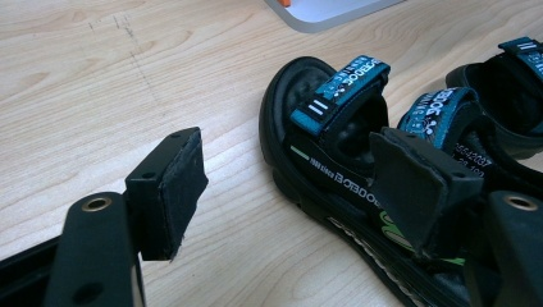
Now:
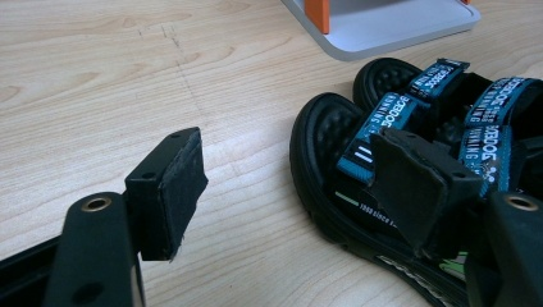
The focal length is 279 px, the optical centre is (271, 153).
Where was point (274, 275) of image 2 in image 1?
[238, 260]
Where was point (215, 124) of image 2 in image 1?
[174, 113]
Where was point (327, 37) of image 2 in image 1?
[288, 10]
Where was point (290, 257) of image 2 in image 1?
[253, 240]
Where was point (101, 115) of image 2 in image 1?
[54, 116]
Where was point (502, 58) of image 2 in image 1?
[481, 12]
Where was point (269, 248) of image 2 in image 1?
[232, 233]
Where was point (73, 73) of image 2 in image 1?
[22, 75]
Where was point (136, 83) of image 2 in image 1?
[89, 79]
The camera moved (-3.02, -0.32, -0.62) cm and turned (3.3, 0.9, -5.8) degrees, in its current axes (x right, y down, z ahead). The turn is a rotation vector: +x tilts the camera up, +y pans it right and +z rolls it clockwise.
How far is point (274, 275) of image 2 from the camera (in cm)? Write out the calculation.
Match in image 1: (238, 260)
Lens distortion: small
Corrected for the turn = (238, 260) rotated by (-3.3, -0.9, 5.8) degrees = (221, 275)
Disparity in x = 221 - 274 = -53 px
Pixels from centre = 221 - 271 = -50 px
Depth = (focal length * move right - pixels from centre * move ahead) / disparity = (279 * (-3.02) - (-50) * (-0.62)) / (-53) = (-842.58 - 31) / (-53) = -873.58 / (-53) = 16.5 cm
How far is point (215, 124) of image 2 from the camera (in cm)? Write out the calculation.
Match in image 1: (174, 113)
Lens distortion: small
Corrected for the turn = (174, 113) rotated by (-3.3, -0.9, 5.8) degrees = (174, 119)
Disparity in x = 174 - 215 = -41 px
Pixels from centre = 174 - 271 = -97 px
Depth = (focal length * move right - pixels from centre * move ahead) / disparity = (279 * (-3.02) - (-97) * (-0.62)) / (-41) = (-842.58 - 60.14) / (-41) = -902.72 / (-41) = 22.0 cm
